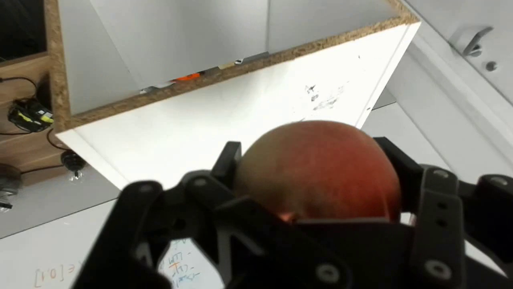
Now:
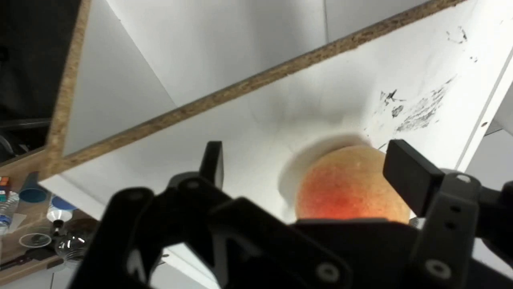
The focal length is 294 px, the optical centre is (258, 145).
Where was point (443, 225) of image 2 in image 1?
on the gripper
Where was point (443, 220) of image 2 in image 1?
on the gripper
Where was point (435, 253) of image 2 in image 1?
on the gripper
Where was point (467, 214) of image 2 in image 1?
on the gripper
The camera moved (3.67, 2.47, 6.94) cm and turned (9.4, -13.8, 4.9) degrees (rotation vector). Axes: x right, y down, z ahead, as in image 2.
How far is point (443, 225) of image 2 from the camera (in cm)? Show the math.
In image 1: it moves with the camera, so can't triangulate
Depth by eye: about 8.2 cm
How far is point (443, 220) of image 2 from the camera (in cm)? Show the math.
In image 1: it moves with the camera, so can't triangulate
Depth by eye: about 8.4 cm
